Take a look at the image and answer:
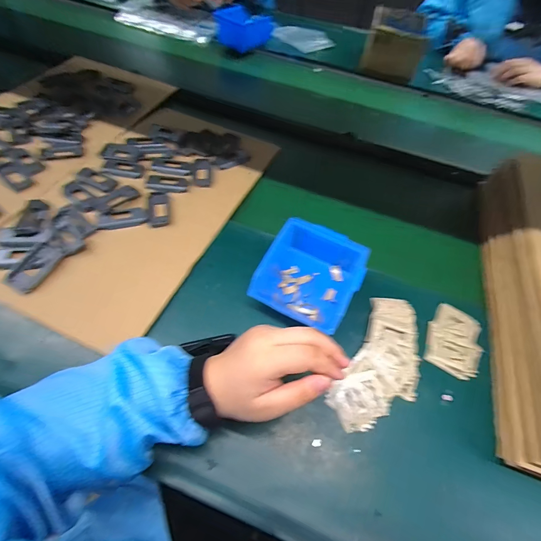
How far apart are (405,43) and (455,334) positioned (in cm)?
72.5

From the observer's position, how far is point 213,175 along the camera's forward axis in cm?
55.2

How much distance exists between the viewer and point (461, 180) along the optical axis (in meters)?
0.67

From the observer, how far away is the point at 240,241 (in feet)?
1.56

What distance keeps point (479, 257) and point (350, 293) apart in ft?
0.96

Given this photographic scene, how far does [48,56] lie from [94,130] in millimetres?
557

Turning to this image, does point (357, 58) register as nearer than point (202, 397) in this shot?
No

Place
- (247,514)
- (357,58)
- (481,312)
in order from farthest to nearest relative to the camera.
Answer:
1. (357,58)
2. (481,312)
3. (247,514)

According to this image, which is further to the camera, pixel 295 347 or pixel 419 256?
pixel 419 256

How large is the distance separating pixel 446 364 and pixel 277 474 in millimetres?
257

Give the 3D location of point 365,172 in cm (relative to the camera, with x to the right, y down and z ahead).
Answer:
(23.1, -23.8, 72.9)

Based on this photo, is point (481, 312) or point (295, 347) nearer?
point (295, 347)

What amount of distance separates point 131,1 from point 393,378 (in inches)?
48.69

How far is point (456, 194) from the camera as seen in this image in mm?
681

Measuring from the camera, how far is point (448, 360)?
1.327ft

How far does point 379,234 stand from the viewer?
559 millimetres

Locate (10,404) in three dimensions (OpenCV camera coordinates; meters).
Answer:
(-0.260, 0.134, 0.300)

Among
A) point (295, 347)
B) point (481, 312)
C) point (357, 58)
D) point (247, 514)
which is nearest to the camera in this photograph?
point (295, 347)

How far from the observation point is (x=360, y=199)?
2.455ft

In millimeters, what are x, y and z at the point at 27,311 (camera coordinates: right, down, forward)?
(-335, 57, 414)

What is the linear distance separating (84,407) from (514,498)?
0.49 meters

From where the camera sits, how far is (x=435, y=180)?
0.70 metres

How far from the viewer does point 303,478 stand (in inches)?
13.03
